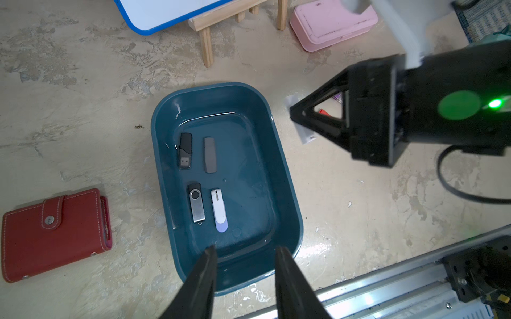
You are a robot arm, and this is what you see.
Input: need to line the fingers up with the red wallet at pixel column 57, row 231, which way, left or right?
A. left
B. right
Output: A.
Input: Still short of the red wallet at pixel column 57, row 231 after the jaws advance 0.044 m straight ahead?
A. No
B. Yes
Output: B.
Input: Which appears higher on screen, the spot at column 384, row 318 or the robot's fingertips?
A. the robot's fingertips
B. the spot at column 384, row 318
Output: A.
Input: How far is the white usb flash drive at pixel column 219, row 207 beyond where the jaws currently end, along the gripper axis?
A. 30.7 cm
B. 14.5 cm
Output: B.
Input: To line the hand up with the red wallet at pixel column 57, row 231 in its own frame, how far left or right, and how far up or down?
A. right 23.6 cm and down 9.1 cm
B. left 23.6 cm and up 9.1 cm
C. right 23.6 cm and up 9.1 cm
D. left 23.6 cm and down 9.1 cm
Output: D.
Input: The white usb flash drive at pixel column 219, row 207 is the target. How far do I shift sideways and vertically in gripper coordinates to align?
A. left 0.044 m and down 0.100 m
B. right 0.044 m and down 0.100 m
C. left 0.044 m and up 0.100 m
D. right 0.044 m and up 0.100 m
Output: A.
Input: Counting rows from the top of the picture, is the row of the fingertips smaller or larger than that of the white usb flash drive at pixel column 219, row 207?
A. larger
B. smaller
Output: A.
